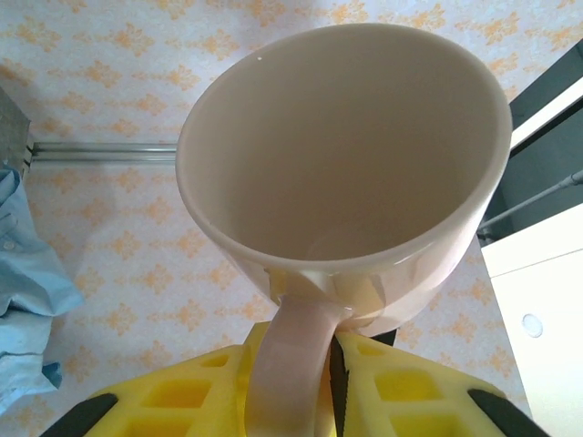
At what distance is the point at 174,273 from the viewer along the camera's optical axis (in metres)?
0.698

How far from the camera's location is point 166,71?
0.578 metres

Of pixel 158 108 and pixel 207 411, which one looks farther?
pixel 158 108

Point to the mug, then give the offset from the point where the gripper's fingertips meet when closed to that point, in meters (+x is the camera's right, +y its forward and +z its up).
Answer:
[346,182], offset (0.024, 0.059, 0.050)

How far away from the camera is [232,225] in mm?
119

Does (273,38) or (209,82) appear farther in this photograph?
(209,82)

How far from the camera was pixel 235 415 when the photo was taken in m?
0.076

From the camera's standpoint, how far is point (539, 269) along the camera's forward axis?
188.8 centimetres

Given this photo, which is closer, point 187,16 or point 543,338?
point 187,16

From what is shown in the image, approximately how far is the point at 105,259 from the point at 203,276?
0.621 feet

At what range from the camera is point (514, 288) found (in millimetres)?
2060

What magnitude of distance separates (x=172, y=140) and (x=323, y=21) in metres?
0.397

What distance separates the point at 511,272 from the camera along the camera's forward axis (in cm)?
207.6

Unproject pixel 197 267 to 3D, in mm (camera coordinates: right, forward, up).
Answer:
(-178, 709, -95)

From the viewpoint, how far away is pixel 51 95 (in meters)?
0.601

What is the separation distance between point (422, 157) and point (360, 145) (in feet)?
0.083

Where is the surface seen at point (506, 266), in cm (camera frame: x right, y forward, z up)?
(130.2, 211.4, -27.9)

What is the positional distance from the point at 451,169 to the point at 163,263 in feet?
2.181
